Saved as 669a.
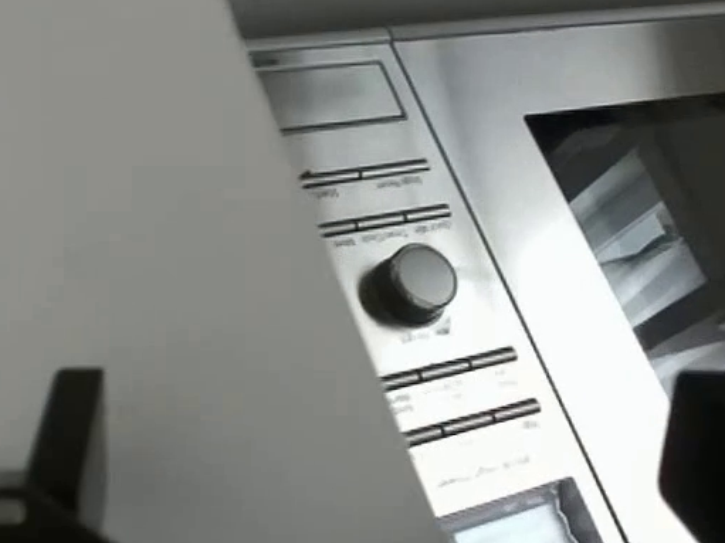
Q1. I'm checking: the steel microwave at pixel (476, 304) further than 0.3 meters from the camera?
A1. Yes

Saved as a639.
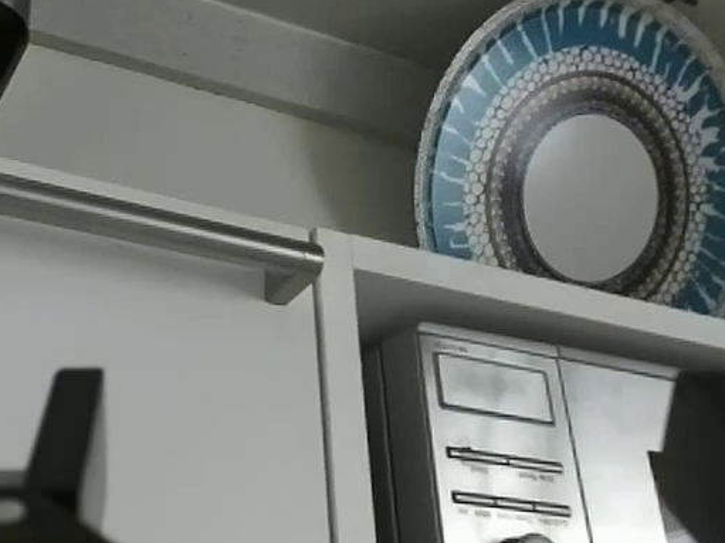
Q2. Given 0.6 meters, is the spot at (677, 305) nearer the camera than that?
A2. No

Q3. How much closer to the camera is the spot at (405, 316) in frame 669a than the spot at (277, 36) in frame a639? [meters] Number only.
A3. 0.681

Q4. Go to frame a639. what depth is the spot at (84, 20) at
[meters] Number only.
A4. 0.983

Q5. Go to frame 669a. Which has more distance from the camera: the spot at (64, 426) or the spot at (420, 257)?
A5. spot at (420, 257)

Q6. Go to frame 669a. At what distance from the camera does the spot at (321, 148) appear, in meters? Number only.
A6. 0.435

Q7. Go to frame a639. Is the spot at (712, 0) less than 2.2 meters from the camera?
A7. Yes

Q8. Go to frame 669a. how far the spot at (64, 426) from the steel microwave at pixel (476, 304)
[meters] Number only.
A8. 0.319

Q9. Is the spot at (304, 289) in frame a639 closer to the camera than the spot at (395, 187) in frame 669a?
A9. No

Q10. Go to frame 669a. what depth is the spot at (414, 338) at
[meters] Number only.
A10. 0.419

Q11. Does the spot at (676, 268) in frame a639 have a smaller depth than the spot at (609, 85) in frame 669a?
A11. No

